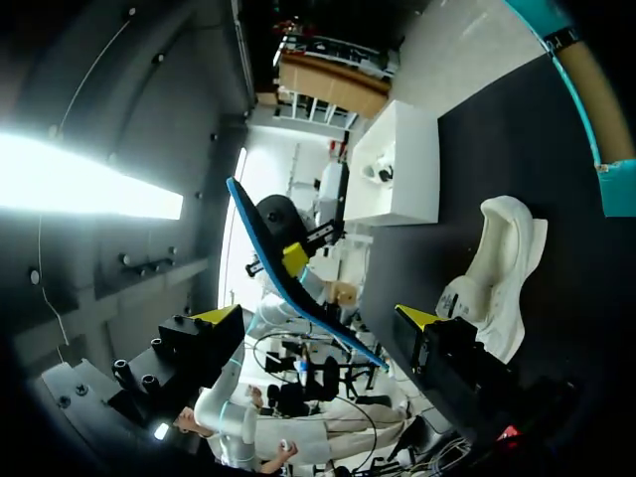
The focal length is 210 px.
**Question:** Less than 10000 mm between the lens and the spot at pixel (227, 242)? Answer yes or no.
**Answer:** Yes.

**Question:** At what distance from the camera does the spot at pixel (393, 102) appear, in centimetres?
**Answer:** 44.8 cm.

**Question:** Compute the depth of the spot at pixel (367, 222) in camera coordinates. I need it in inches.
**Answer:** 28.0 in.

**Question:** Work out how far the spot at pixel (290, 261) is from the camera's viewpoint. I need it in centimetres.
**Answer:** 21.8 cm.

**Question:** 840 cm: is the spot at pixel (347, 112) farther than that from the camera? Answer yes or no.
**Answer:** No.

